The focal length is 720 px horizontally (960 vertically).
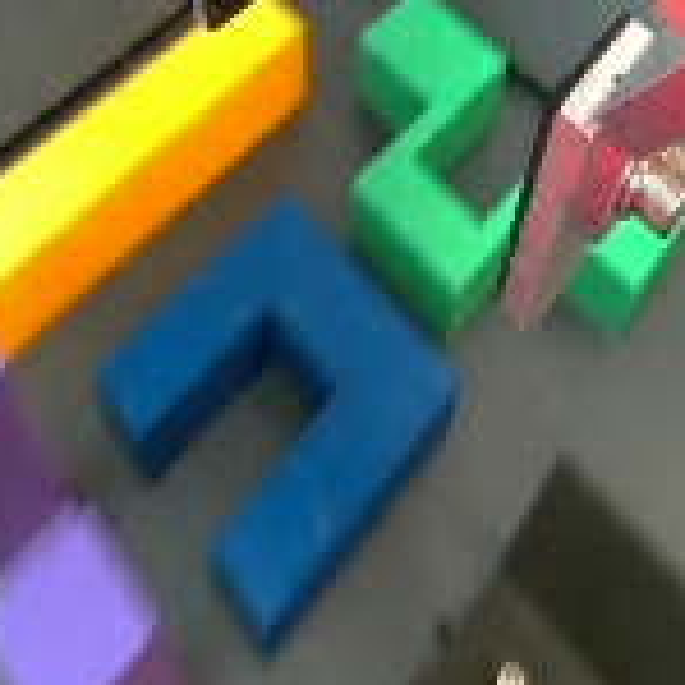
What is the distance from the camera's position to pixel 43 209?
294 mm

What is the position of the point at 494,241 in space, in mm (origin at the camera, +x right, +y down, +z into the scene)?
(64, -32, 305)

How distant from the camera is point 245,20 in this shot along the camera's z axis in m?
0.347

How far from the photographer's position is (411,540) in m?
0.283

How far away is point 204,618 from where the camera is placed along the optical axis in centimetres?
26.8

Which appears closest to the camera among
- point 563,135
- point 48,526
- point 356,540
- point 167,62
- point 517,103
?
point 563,135

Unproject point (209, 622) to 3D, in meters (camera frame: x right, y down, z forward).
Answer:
(-0.049, 0.076, 0.267)

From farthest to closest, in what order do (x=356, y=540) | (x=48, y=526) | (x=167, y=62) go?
(x=167, y=62)
(x=356, y=540)
(x=48, y=526)

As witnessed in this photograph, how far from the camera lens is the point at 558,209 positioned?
0.117m

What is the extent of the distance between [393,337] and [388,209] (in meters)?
0.050

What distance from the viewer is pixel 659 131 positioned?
0.327ft

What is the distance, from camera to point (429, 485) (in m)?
0.292

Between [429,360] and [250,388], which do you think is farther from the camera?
[250,388]

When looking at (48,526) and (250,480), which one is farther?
(250,480)

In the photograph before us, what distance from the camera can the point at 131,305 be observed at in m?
0.322

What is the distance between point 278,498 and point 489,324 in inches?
4.76

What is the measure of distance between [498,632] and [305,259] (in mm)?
129

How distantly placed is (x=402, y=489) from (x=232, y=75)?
0.162 m

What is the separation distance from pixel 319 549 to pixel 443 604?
2.18 inches

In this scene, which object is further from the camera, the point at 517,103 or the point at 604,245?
the point at 517,103

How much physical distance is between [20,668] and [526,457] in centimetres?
20.1

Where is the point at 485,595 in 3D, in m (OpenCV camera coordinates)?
(0.051, 0.068, 0.268)

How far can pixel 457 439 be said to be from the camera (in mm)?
300
